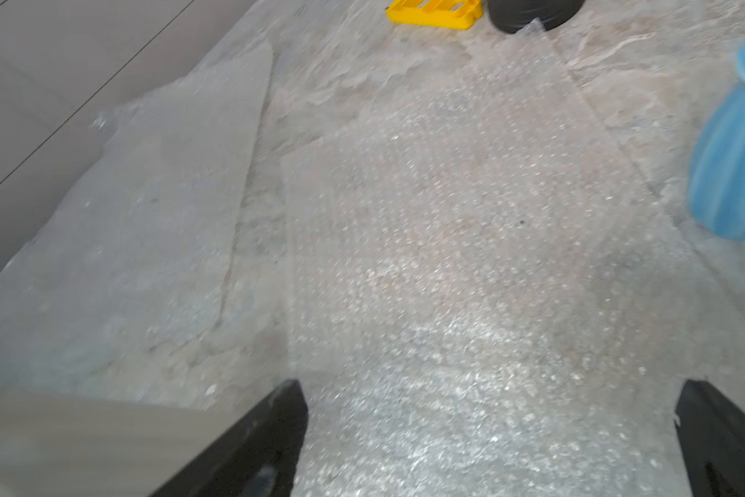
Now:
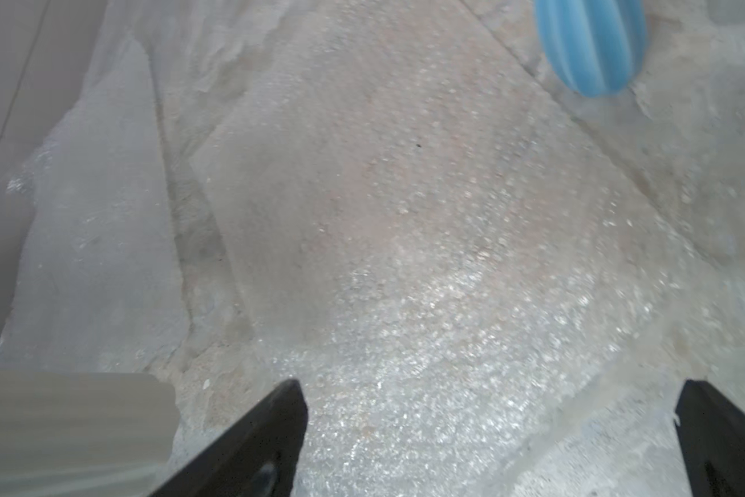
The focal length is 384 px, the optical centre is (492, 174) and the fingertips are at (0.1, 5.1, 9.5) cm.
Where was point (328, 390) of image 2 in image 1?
[352, 449]
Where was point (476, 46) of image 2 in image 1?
[600, 151]
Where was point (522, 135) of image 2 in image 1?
[636, 248]
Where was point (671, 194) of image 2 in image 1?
out of view
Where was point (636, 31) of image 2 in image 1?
out of view
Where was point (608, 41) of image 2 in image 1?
out of view
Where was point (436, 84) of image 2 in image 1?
[552, 171]
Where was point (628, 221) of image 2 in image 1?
out of view
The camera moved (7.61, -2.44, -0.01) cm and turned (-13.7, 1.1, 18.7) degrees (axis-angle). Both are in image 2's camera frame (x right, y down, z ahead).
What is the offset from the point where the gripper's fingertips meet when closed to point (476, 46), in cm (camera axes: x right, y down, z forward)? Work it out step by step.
Same point in image 1: (600, 151)
Lens distortion: small
Corrected for the turn = (600, 151) rotated by (13.7, -1.1, -18.7) degrees = (569, 23)
Shift in x = 569 - 476 = 93 px
Pixels from centre = 569 - 492 = 77 px
Depth = (focal length * move right - pixels from centre * move ahead) / shift = (384 * 7.61 - 77 * (-0.01)) / 93 = (2922.24 - (-0.77)) / 93 = 2923.01 / 93 = 31.4 cm
Right of the camera ~ -1.4 cm
Down from the camera ~ -9.8 cm
From the fingertips = (right, down, depth) - fingertips = (-1.4, -9.8, 31.4) - (0.1, 5.1, 9.5) = (-1.5, -14.9, 21.9) cm
Between the fingers? no
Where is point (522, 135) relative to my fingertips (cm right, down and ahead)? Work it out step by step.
Same point in image 1: (636, 248)
Lens distortion: small
Corrected for the turn = (636, 248) rotated by (13.7, -1.1, -18.7) degrees = (628, 108)
Shift in x = 628 - 522 = 106 px
Pixels from centre = 628 - 492 = 136 px
Depth = (focal length * move right - pixels from centre * move ahead) / shift = (384 * 7.61 - 136 * (-0.01)) / 106 = (2922.24 - (-1.36)) / 106 = 2923.6 / 106 = 27.6 cm
Right of the camera ~ 2.1 cm
Down from the camera ~ -2.6 cm
From the fingertips = (right, down, depth) - fingertips = (2.1, -2.6, 27.6) - (0.1, 5.1, 9.5) = (2.0, -7.7, 18.1) cm
Between the fingers? no
